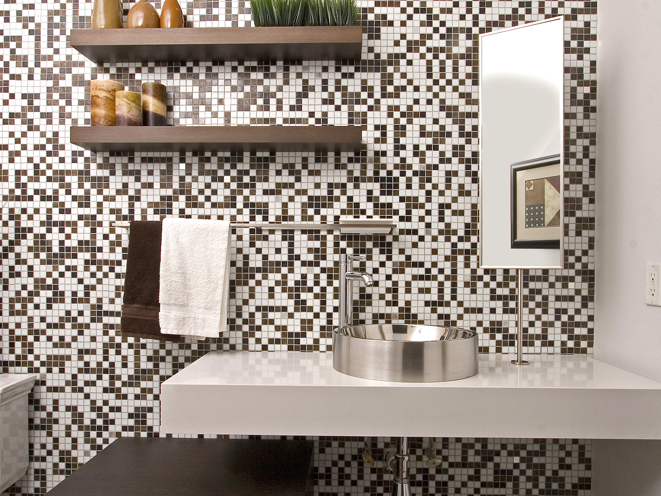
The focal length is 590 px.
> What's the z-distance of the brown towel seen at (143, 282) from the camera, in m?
1.863 m
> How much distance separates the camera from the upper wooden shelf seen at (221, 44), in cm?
182.5 cm
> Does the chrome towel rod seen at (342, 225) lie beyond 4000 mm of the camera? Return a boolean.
False
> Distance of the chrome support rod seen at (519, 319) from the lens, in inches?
70.4 in
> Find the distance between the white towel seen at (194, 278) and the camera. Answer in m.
1.839 m
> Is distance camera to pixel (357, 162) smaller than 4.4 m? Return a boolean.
True
